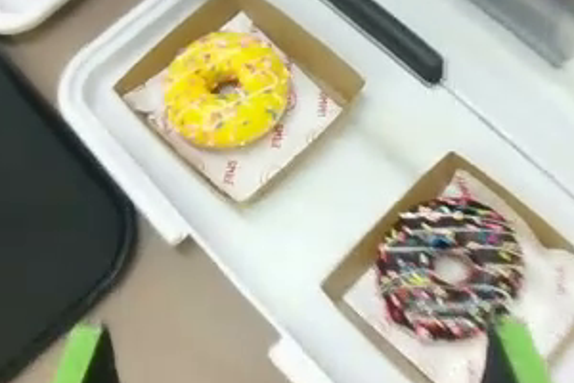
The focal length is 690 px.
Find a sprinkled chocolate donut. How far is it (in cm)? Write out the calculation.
Location: (465, 232)
Edge pixels: (377, 270), (523, 270)
Size in the image = 523 - 377 = 146 px
True size: about 8.8 cm
Distance = focal length * true size / size in the image = 690 * 8.8 / 146 = 41.6 cm
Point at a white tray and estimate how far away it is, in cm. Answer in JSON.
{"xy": [278, 247], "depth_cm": 45.7}
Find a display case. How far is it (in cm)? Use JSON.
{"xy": [490, 71], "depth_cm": 29.3}
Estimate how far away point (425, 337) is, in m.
0.392
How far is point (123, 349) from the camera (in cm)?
44.7
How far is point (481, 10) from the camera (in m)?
0.315
